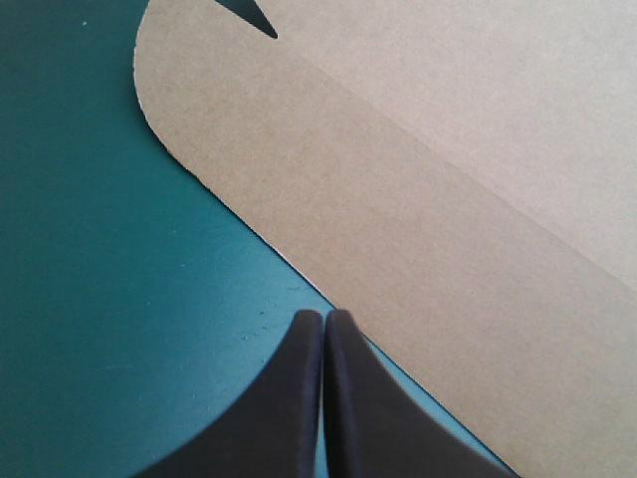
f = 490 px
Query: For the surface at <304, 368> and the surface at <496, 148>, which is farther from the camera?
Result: The surface at <496, 148> is further.
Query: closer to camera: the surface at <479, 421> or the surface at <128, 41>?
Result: the surface at <479, 421>
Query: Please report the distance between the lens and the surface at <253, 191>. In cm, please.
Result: About 28.9 centimeters.
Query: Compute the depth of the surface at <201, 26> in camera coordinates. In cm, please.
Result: About 35.8 centimeters from the camera.
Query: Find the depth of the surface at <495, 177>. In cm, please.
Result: Maybe 30.3 centimeters.
